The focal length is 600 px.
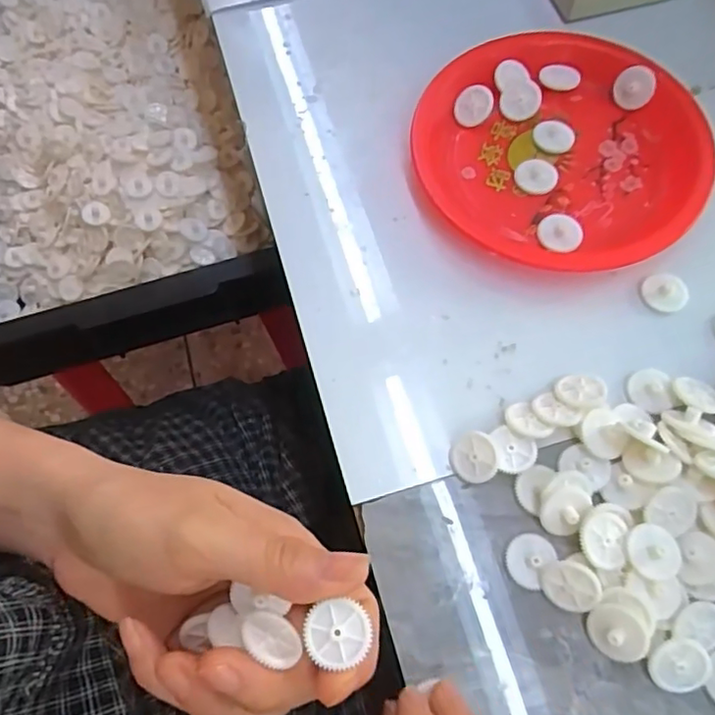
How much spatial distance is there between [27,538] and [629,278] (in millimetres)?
297

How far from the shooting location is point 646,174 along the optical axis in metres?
0.322

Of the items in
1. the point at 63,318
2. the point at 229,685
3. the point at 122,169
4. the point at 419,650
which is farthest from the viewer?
the point at 122,169

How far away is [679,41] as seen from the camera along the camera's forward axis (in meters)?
0.408

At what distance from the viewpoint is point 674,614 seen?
0.769 ft

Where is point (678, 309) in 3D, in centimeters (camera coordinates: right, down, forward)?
(15.8, -2.4, 29.5)

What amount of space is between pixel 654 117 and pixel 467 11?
13.5 cm

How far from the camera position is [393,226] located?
318 mm

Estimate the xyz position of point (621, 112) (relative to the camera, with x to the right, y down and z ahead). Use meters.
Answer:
(0.150, -0.139, 0.339)

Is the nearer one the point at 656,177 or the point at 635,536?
the point at 635,536

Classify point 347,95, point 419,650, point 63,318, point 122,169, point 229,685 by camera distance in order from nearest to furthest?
point 229,685, point 419,650, point 347,95, point 63,318, point 122,169

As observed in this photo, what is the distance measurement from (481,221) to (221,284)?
18.7 cm

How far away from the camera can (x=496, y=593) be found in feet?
0.816

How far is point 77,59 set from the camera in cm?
59.2

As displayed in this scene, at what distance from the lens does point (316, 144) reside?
0.342 meters

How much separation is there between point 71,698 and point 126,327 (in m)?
0.245

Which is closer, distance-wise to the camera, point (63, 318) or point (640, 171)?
point (640, 171)

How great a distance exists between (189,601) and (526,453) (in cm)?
15.0

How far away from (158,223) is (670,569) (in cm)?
41.8

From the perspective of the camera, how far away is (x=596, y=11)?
366 millimetres

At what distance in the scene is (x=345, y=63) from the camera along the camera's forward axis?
0.368 metres

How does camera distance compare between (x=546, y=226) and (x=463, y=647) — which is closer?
(x=463, y=647)

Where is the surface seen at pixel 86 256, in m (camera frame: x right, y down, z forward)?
(-0.224, -0.084, 0.491)
